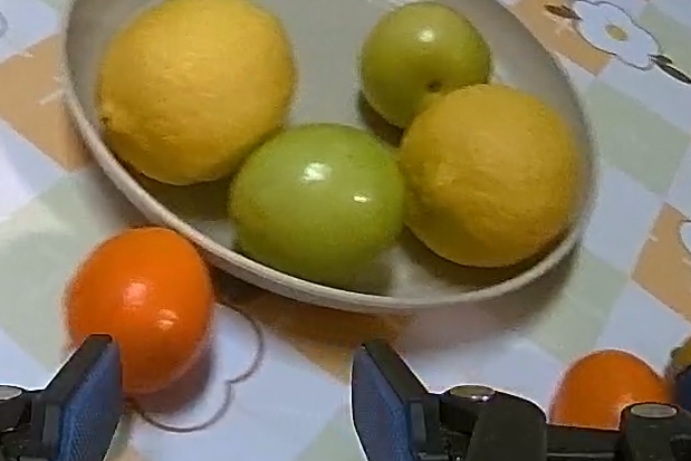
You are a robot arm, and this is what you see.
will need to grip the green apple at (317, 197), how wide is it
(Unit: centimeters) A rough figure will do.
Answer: 5 cm
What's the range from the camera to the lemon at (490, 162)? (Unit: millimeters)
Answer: 233 mm
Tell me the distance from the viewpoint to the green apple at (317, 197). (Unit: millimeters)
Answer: 223 mm
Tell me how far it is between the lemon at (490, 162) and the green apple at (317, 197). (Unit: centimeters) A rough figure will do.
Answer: 5 cm
